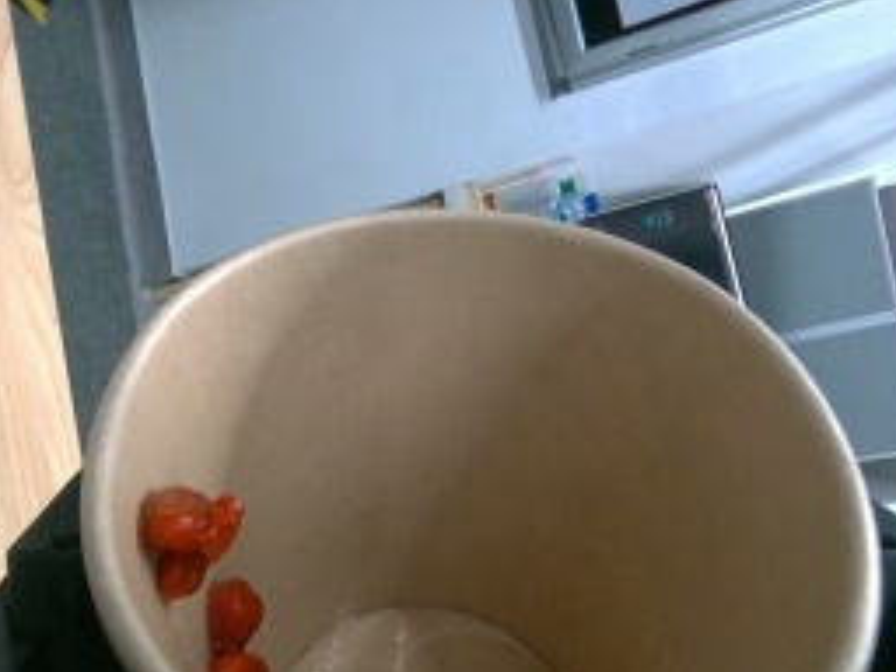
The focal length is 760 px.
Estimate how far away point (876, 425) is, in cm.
185.6
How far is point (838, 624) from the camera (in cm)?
6.5
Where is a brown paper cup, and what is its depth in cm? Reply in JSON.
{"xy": [474, 519], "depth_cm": 13.8}
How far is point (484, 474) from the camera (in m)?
0.131
